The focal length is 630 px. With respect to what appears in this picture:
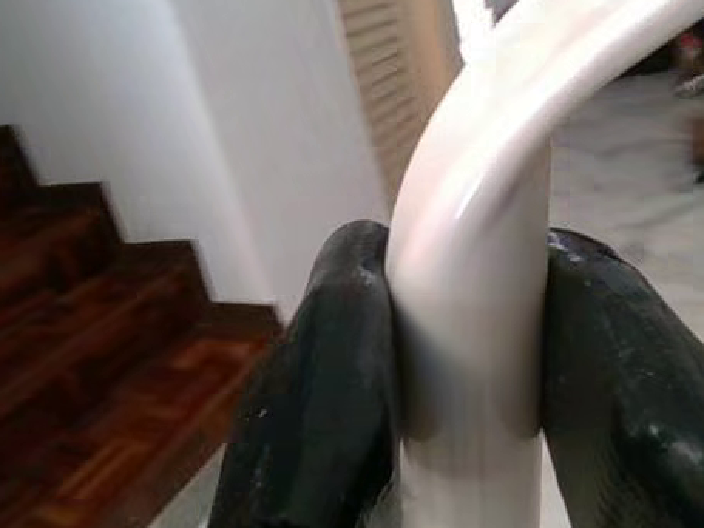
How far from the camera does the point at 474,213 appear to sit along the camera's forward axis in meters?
0.063

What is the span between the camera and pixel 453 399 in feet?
0.255

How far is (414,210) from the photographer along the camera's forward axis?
72 millimetres

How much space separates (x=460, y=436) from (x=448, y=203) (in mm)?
34

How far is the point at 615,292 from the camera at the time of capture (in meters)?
0.069

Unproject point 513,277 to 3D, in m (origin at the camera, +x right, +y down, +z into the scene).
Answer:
(0.018, 0.001, 0.067)

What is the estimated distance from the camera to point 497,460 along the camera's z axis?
0.085 m

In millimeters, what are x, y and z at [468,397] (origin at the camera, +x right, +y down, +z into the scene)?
(14, 17, 77)

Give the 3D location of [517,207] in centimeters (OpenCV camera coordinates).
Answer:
(1.7, -0.6, 6.4)

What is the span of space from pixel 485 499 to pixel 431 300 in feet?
0.119

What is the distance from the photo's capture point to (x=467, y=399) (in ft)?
0.253

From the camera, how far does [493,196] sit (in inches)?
2.46

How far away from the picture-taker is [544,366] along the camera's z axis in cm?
7.6

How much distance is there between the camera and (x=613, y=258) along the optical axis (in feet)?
0.270
